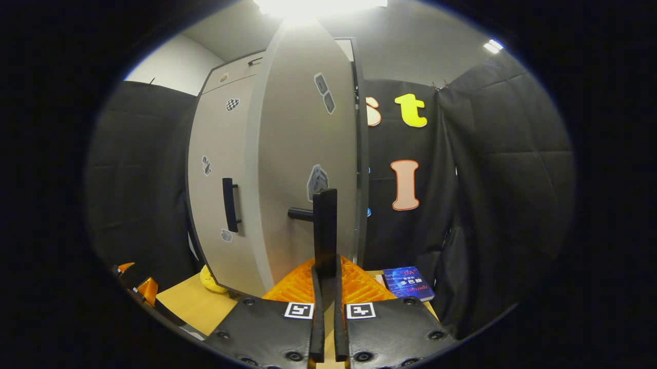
Q1. Looking at this photo, what's the depth of the blue book seen at (x=408, y=282)?
A1. 55.4 centimetres

Q2. Which has more distance from the camera: the spot at (x=210, y=282) or the spot at (x=207, y=135)?
A2. The spot at (x=210, y=282)

Q3. Distance, the spot at (x=377, y=256) to the blue book seen at (x=408, y=282)?
A3. 37.9 centimetres

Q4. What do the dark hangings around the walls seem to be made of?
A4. They seem to be made of black fabric.

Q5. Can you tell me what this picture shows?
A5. A fisheye view from a gripper shows a light grey cabinet with dark handles and an open door, with black curtains and colourful cut-out letters behind it.

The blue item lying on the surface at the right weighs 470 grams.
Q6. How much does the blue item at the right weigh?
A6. It weighs 470 grams.

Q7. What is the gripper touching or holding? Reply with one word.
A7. Handle

